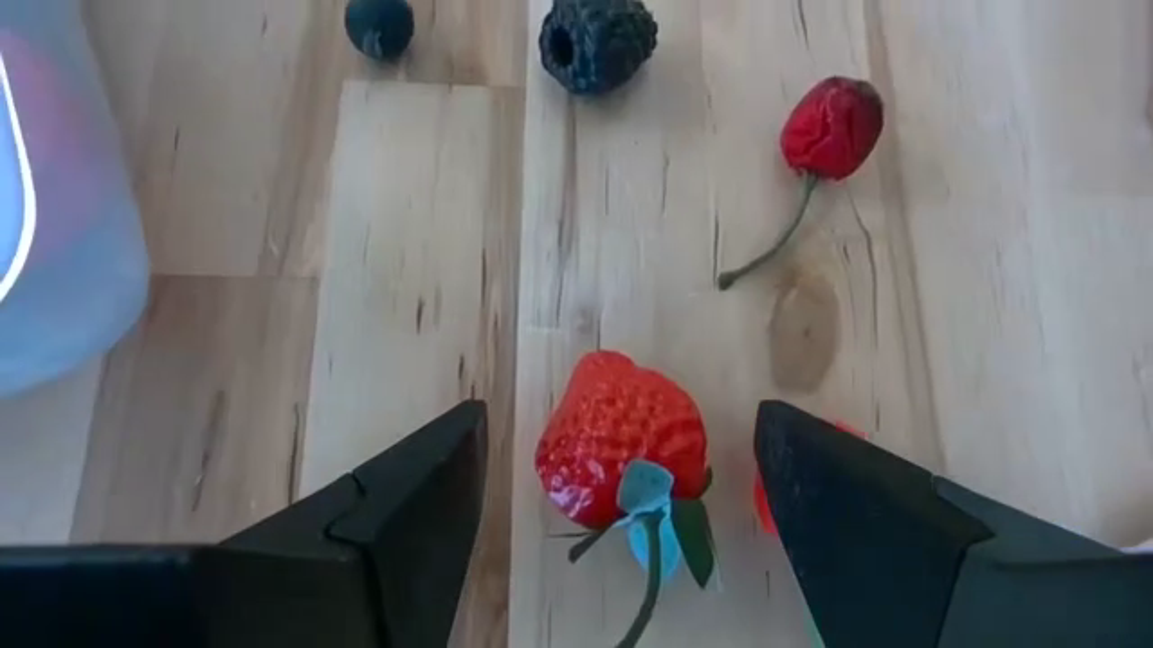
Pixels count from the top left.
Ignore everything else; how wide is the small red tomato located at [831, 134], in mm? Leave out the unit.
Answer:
19
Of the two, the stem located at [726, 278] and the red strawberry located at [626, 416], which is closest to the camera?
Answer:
red strawberry
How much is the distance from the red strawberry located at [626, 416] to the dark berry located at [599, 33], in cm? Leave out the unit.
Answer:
8.2
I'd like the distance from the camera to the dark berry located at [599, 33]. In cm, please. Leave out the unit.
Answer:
12.5
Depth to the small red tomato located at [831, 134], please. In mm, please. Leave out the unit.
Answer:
127
